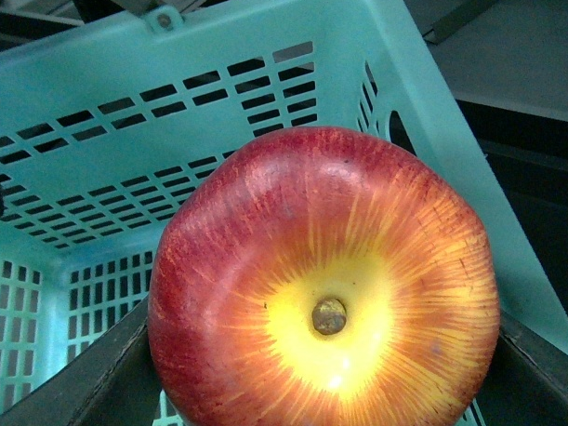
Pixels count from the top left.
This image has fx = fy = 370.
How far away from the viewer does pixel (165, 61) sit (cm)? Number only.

22.4

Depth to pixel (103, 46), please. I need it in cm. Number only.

21.0

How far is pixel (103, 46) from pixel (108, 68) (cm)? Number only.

1.3

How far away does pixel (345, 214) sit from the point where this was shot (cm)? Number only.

6.4

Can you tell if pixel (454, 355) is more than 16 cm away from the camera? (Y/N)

N

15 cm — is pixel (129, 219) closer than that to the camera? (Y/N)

N

